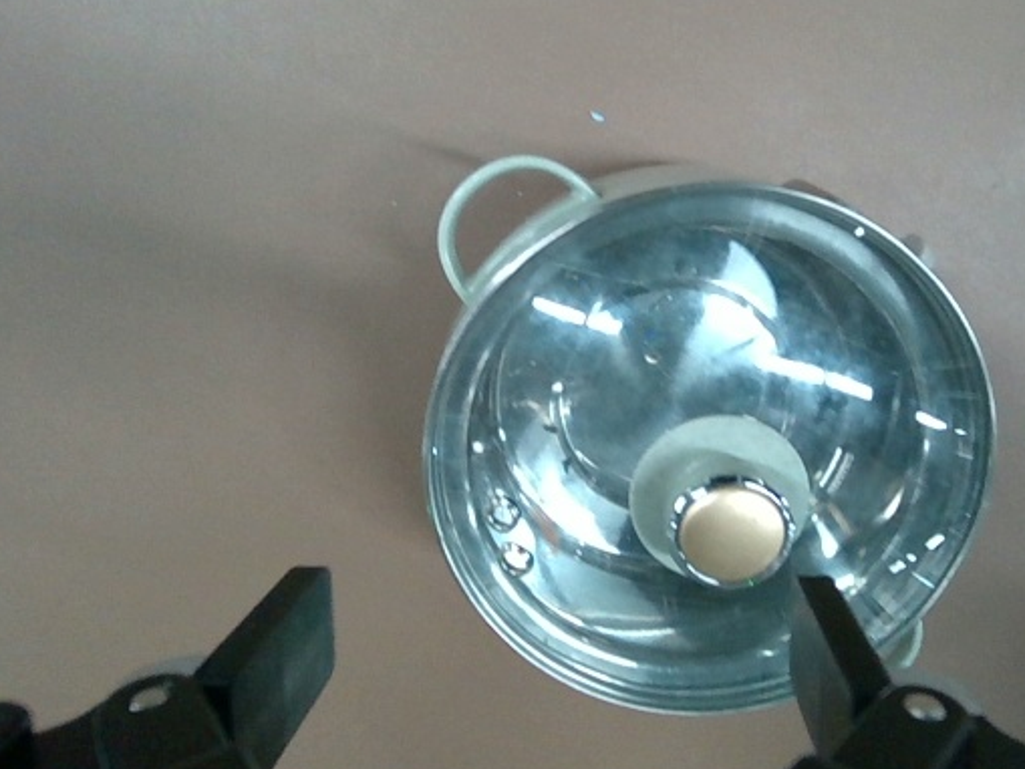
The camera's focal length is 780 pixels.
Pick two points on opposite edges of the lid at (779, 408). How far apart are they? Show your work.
Real size: about 23.8 cm
Edges: (453, 569), (963, 319)
Size in the image = sqrt((963 - 453)^2 + (569 - 319)^2) = 568 px
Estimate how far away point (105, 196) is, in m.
0.425
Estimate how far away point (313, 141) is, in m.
0.426
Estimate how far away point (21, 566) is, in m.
0.465
